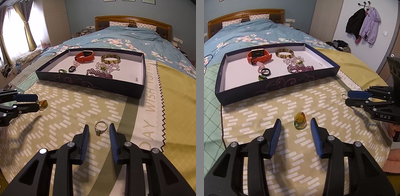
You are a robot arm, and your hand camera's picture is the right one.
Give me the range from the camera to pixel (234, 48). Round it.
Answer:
37 cm
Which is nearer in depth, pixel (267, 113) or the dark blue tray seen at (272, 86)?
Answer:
pixel (267, 113)
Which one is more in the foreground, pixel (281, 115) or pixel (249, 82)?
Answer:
pixel (281, 115)
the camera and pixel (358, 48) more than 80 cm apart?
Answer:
yes
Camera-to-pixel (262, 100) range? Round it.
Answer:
15 cm
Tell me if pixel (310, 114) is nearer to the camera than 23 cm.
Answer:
yes
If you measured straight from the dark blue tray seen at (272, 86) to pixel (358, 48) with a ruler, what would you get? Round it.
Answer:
182 cm
